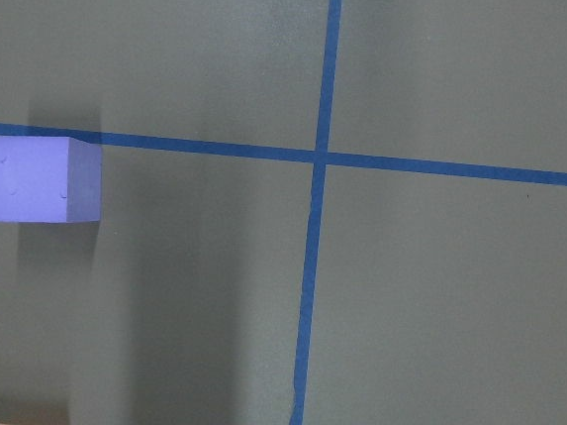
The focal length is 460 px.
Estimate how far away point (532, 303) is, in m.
0.363
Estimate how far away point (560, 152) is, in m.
0.367
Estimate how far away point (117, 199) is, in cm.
37.7
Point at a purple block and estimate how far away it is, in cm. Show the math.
Pixel: (40, 177)
Opposite edges: (41, 221), (42, 137)
Apparent size = sqrt((42 - 41)^2 + (221 - 137)^2) = 84 px
True size ≈ 5.9 cm
Depth = focal length * true size / apparent size = 460 * 5.9 / 84 = 32.3 cm
